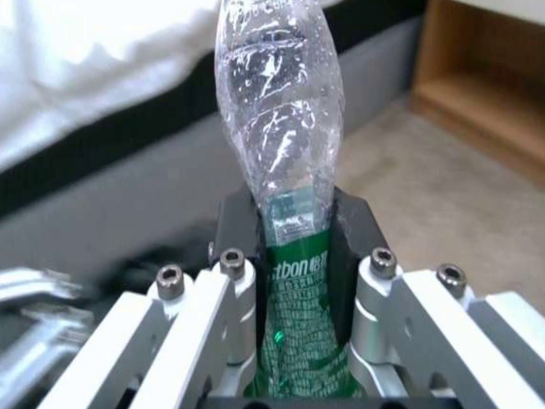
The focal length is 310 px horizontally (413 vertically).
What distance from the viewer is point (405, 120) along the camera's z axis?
996mm

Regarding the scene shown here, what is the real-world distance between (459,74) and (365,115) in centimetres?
33.4

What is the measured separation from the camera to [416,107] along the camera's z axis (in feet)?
3.331

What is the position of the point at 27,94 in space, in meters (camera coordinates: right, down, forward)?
(-0.362, -0.122, 0.441)

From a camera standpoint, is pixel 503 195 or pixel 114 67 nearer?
pixel 114 67

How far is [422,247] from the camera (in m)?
0.704

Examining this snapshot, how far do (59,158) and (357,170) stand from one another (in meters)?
0.702

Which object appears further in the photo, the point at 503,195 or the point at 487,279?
the point at 503,195

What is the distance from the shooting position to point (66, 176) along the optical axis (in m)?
0.571

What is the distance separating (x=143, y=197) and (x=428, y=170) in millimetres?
726

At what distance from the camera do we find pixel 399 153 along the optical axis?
0.902 m

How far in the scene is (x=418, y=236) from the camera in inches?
28.54

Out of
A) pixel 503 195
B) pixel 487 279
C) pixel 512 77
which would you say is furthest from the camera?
pixel 512 77

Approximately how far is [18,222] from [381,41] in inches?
37.32

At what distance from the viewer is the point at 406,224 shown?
2.452ft

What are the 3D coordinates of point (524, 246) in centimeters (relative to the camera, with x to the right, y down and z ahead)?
(54.4, 6.8, 69.1)

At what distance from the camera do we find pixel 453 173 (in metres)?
0.840

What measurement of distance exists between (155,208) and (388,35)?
2.485 ft

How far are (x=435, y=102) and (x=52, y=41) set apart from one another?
966mm

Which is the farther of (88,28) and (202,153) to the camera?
(202,153)

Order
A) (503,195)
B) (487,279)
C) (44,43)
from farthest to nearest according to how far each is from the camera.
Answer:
(503,195)
(487,279)
(44,43)

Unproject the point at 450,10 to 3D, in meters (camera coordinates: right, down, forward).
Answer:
(0.508, -0.416, 0.896)

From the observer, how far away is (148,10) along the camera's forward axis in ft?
1.530
